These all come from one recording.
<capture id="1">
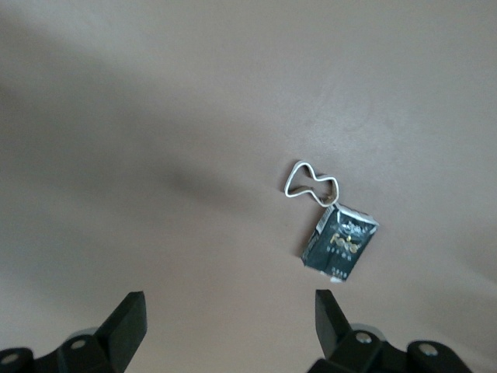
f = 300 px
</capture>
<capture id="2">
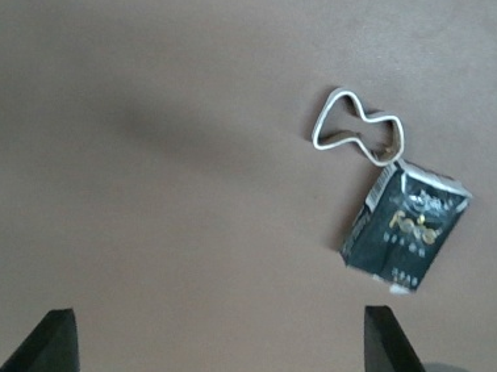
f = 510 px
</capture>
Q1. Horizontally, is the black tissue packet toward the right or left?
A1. Right

